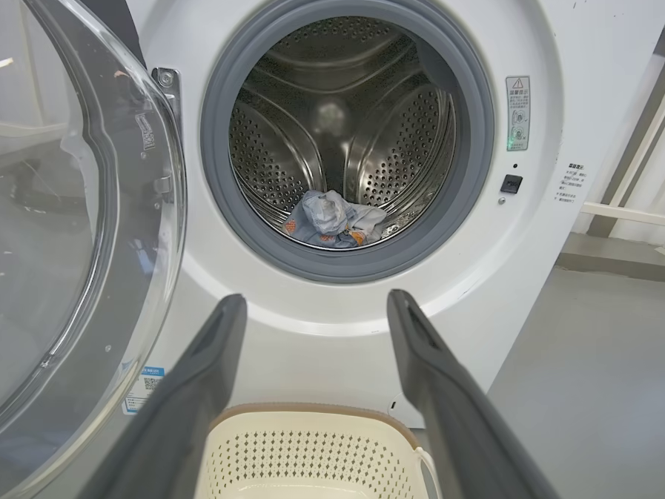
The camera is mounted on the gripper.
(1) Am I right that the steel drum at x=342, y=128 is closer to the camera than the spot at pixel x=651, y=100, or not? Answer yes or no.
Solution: yes
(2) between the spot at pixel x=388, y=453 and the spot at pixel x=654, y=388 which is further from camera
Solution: the spot at pixel x=654, y=388
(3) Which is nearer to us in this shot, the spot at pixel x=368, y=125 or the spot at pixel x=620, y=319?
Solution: the spot at pixel x=368, y=125
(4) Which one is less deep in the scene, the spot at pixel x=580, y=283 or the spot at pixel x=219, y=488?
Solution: the spot at pixel x=219, y=488
